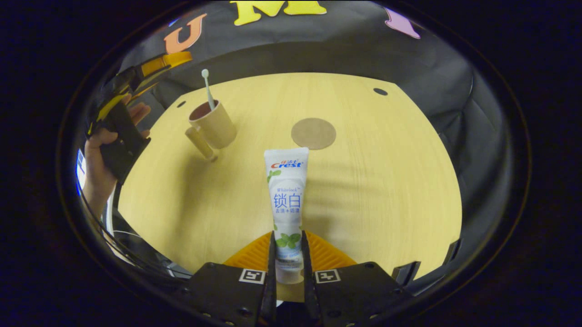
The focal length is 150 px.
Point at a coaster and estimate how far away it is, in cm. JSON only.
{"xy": [312, 131], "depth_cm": 30.1}
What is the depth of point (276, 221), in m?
0.119
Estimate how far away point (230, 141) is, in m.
0.302
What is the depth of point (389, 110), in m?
0.339
